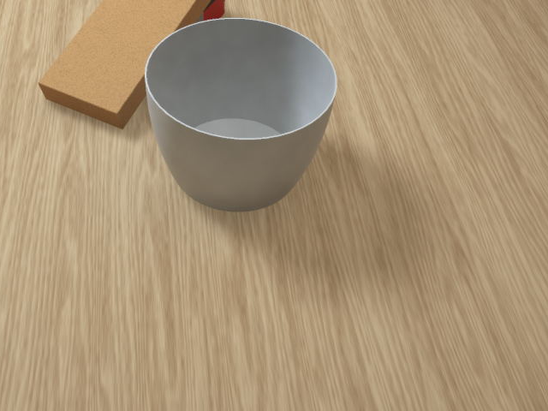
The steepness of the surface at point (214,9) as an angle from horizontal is 90 deg.
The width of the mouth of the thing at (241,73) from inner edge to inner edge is 127 millimeters.
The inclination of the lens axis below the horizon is 49 deg.
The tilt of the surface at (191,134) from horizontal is 89 deg.
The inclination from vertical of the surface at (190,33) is 1 deg.
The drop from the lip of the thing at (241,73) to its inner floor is 84 millimeters.
